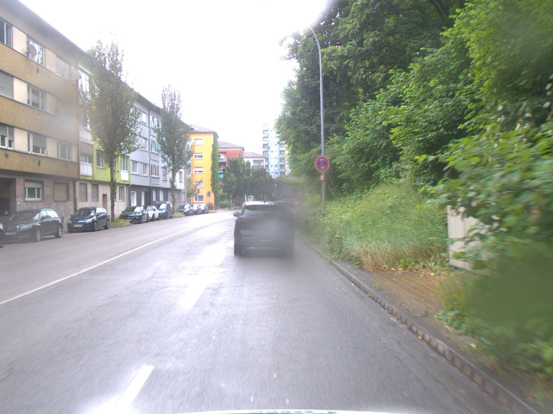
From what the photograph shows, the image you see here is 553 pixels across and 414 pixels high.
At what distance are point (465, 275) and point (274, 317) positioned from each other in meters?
2.60

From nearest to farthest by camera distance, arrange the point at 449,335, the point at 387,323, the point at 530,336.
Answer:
the point at 530,336
the point at 449,335
the point at 387,323

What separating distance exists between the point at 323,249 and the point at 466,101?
18.9 ft

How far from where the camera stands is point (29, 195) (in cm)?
3595

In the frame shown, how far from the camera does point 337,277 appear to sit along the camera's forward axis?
11.9 meters

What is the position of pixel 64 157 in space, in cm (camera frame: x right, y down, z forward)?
(-1587, -351, 4139)

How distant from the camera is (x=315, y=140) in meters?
36.0

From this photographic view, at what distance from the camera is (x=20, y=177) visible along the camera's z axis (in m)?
34.5

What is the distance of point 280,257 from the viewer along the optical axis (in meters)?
16.0

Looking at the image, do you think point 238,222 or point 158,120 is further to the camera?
point 158,120

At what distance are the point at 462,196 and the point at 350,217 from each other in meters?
12.6

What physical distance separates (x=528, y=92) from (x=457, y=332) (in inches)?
311

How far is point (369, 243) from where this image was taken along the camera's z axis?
13.0 m

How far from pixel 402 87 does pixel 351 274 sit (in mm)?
14388

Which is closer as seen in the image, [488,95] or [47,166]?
[488,95]

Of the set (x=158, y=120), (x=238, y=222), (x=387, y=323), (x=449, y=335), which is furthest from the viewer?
(x=158, y=120)

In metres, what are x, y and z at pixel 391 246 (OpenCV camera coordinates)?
(2.54, 0.83, 12.35)

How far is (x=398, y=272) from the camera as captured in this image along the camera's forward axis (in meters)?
11.5

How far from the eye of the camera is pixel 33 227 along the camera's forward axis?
82.1 feet

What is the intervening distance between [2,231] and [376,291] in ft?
59.8

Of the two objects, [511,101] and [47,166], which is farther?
[47,166]

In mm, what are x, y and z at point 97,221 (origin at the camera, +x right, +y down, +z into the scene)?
(-11263, 867, 34976)

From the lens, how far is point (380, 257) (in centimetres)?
1234
